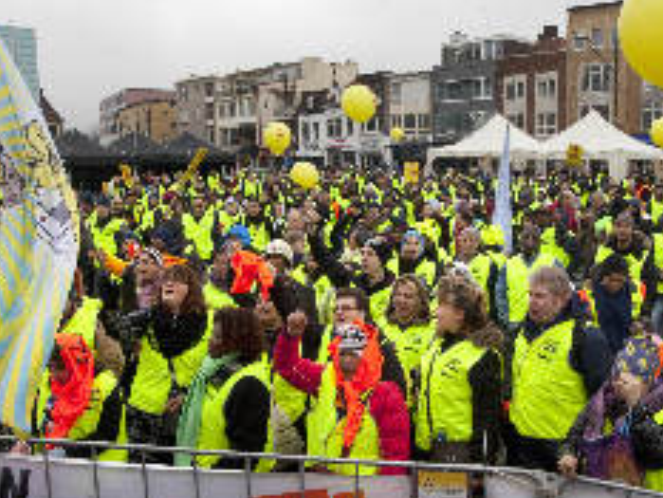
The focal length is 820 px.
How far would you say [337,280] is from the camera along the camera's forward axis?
7.66 meters

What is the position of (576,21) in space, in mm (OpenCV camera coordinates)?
(16532, -15221, 53954)

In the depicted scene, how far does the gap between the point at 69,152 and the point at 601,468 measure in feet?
91.6

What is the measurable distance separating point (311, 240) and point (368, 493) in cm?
474

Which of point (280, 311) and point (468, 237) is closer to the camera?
point (280, 311)

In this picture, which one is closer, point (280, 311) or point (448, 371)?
point (448, 371)

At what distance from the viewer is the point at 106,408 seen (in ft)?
16.0

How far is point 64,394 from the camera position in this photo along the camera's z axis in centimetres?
483

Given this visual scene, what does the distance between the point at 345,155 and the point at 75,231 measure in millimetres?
67419

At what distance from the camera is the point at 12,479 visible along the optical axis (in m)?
4.10

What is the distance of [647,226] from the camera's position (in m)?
13.4

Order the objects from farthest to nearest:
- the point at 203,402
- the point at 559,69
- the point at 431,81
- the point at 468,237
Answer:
the point at 431,81 → the point at 559,69 → the point at 468,237 → the point at 203,402

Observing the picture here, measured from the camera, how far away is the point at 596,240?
448 inches

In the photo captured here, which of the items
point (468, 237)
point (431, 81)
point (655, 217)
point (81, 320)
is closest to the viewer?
point (81, 320)

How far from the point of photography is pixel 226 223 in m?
14.5

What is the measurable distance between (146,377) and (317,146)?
6982 centimetres

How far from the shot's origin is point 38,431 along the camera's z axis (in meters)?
4.85

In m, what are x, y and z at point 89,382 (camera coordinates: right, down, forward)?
(-1.36, 0.78, 4.85)

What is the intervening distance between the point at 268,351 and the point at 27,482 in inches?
53.2

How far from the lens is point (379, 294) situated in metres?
6.98

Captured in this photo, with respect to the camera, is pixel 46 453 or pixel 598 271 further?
pixel 598 271

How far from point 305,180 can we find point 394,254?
946cm

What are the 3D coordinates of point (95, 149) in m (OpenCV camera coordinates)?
(-8.10, -3.42, 30.02)
